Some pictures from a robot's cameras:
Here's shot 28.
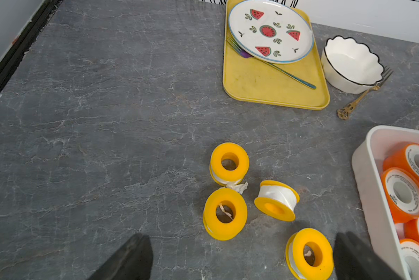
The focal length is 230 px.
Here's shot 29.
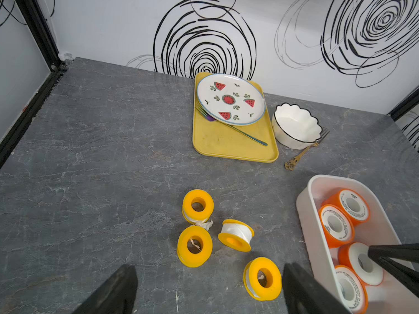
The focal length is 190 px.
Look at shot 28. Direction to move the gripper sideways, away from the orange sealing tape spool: left.
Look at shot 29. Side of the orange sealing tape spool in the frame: right.
